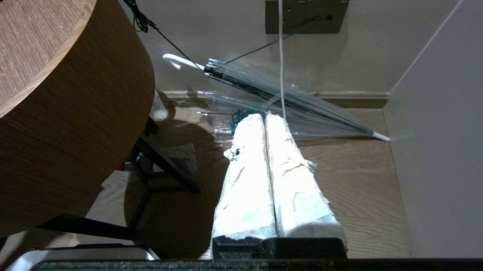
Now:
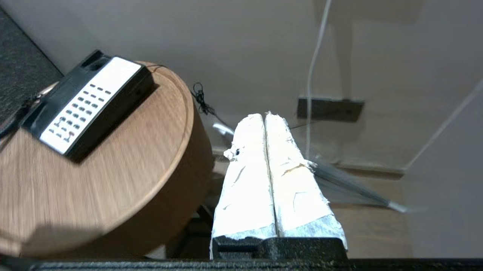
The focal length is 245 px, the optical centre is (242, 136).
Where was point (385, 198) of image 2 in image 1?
[369, 128]
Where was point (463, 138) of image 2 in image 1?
[467, 31]
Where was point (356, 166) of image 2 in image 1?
[336, 97]
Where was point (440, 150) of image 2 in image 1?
[434, 58]
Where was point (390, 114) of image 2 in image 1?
[379, 16]
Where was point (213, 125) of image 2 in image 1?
[164, 54]
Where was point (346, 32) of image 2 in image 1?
out of view
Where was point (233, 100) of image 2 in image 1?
[184, 14]
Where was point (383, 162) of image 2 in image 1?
[366, 88]
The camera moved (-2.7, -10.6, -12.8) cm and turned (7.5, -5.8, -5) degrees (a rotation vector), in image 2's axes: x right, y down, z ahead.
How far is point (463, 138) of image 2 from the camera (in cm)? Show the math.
Match in image 1: (467, 31)
Lens distortion: small
With the camera's turn undone = (467, 31) rotated by (-7.5, 5.8, 5) degrees = (514, 80)
Shift in y = 80 − 138 = -58 px
Pixels from centre = 80 − 136 = -56 px
Depth = (focal length × move down − pixels from centre × move ahead) ÷ shift = (245 × (-10.6) − (-56) × (-12.8)) ÷ (-58) = (-2597 − 716.8) ÷ (-58) = -3313.8 ÷ (-58) = 57.1 cm
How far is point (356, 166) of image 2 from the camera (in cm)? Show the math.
Match in image 1: (336, 97)
Lens distortion: small
With the camera's turn undone = (336, 97) rotated by (-7.5, 5.8, 5) degrees = (366, 138)
Shift in y = 138 − 166 = -28 px
Pixels from centre = 138 − 136 = 2 px
Depth = (focal length × move down − pixels from centre × move ahead) ÷ shift = (245 × (-10.6) − 2 × (-12.8)) ÷ (-28) = (-2597 − (-25.6)) ÷ (-28) = -2571.4 ÷ (-28) = 91.8 cm
